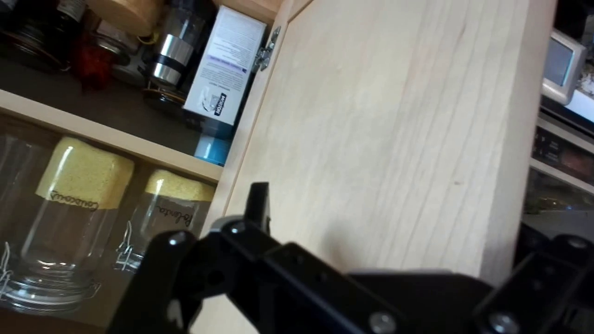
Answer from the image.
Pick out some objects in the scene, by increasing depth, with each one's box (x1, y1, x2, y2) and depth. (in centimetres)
- glass clip-top jar: [0, 137, 134, 314], 44.0 cm
- glass clip-top jar: [0, 117, 54, 300], 45.0 cm
- white cardboard box: [183, 6, 266, 128], 47.4 cm
- glass clip-top jar: [114, 170, 214, 272], 48.4 cm
- blue container: [194, 134, 231, 167], 59.1 cm

